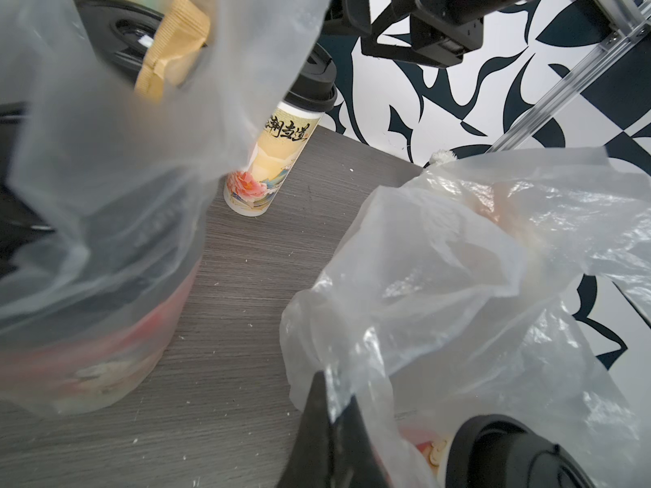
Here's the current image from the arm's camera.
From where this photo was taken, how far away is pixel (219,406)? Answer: 23.4cm from the camera.
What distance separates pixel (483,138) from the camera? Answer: Somewhere near 72.5cm.
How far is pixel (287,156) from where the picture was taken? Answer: About 28.1cm.
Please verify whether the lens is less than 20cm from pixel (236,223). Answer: no
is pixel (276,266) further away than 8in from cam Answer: yes
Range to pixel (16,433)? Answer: About 17.4cm from the camera.
